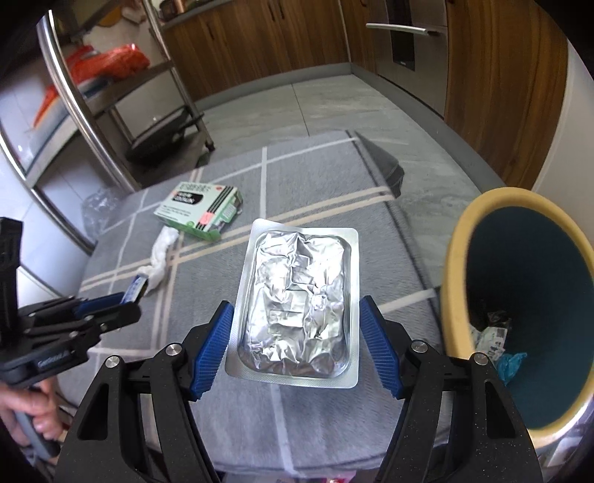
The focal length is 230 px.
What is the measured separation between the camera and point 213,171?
0.34 m

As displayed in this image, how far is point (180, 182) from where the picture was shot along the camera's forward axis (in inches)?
13.63

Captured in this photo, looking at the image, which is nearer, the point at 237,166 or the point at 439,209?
the point at 237,166

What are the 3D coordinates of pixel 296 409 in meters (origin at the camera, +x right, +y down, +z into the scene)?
(-0.001, 0.118, 0.134)

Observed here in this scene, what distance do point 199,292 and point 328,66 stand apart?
1.61 m

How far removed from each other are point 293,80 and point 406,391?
5.493ft

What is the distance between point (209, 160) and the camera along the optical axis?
0.84m

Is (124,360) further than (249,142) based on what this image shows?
No

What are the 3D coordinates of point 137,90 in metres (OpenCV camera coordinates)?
(-0.819, -0.793, 0.742)

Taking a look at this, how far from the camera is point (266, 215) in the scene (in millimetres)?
252

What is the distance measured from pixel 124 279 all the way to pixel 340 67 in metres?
1.66

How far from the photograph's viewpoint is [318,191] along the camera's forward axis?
255mm

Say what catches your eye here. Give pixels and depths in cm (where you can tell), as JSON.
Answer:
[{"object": "green-and-white medicine box", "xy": [201, 210], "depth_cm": 25.9}, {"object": "steel rack", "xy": [111, 97]}, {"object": "silver foil blister pack", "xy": [299, 305], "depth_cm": 10.9}, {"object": "twisted white tissue", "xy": [160, 256], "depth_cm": 23.4}, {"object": "yellow-rimmed teal bin", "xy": [457, 268], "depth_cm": 13.4}]

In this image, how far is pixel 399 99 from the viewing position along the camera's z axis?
777 millimetres

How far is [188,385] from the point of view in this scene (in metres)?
0.06

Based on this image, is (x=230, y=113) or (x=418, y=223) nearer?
(x=418, y=223)

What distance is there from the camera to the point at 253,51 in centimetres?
105.3

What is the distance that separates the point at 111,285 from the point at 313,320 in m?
0.31
